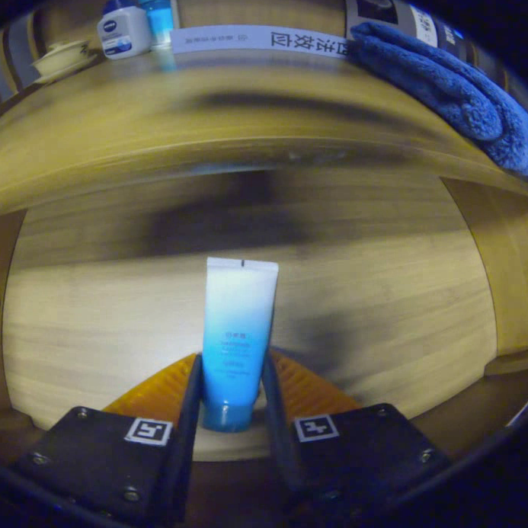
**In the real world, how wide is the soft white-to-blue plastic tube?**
0.034 m

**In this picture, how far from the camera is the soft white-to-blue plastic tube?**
0.123 m

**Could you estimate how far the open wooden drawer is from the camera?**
0.152 m

